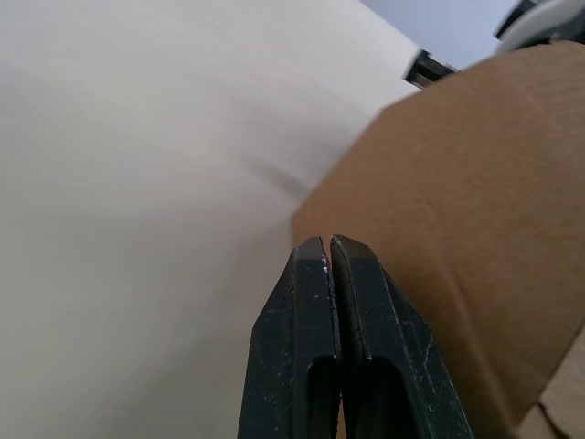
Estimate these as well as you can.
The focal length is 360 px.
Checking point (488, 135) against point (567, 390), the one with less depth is point (567, 390).
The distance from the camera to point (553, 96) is 8.3 cm.
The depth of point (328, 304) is 6.6 cm.
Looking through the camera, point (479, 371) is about 6.6 cm away.
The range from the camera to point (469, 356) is 6.9 cm.
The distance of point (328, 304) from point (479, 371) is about 3.1 cm.
